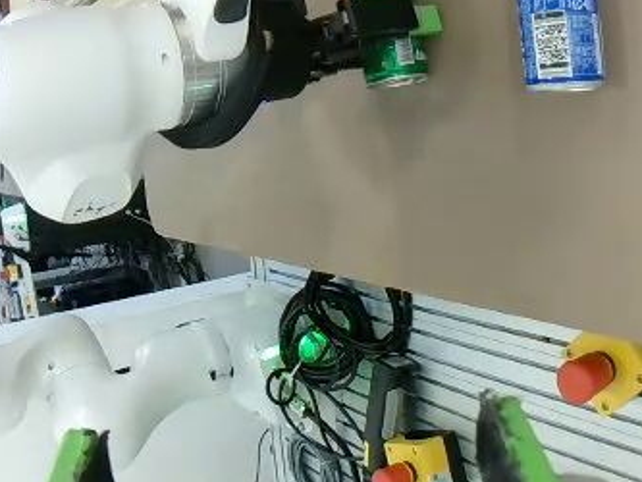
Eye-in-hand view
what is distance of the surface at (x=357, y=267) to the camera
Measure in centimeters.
68.7
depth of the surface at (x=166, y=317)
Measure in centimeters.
190.7
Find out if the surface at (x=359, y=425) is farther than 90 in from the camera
No.
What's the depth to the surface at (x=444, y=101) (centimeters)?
55.2
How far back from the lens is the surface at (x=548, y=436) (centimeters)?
69.4
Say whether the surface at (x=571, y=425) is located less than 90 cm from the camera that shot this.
Yes.
